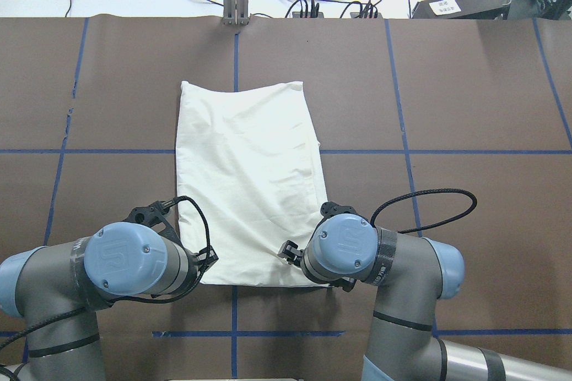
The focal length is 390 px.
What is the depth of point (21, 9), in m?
1.186
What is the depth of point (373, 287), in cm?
79.2
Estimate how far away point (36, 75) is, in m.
0.973
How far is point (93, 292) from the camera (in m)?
0.421
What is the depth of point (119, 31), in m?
1.024
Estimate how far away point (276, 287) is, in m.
0.786
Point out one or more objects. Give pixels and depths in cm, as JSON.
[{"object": "black cables on back desk", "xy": [306, 6], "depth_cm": 113.8}]
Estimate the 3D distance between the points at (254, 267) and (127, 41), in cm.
68.8
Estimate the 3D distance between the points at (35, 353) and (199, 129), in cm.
59.0
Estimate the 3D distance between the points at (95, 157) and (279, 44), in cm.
55.2
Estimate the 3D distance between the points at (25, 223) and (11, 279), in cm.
46.2
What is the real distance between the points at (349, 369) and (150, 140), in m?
0.649
